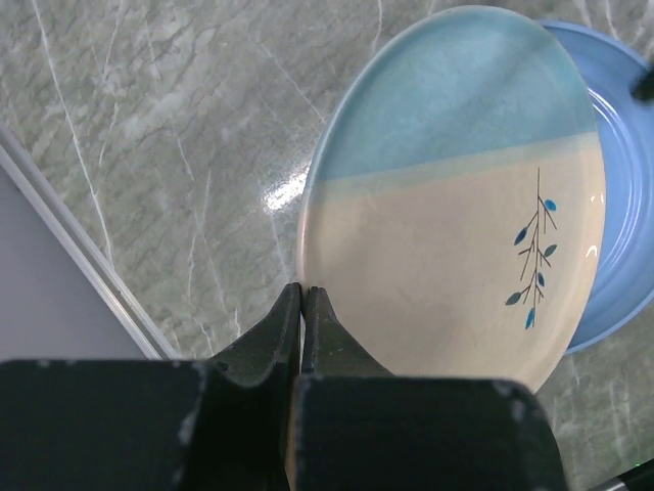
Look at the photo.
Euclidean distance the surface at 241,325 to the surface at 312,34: 20.7cm
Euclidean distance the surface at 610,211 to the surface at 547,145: 8.2cm
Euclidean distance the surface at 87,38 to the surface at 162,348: 22.8cm
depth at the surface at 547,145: 20.7cm
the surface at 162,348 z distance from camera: 30.6cm
